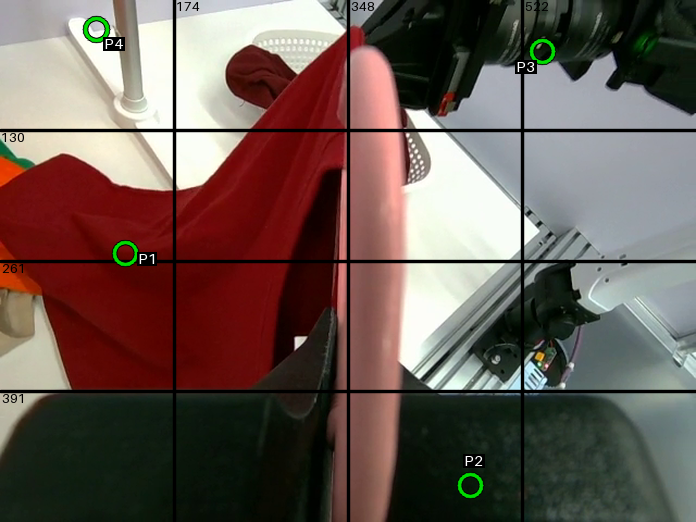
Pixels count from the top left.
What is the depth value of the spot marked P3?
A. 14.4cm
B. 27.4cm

B

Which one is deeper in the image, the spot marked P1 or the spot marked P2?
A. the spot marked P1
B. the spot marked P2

A

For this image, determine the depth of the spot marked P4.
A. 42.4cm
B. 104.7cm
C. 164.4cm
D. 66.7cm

D

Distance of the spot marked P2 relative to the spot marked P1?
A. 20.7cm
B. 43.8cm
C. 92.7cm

B

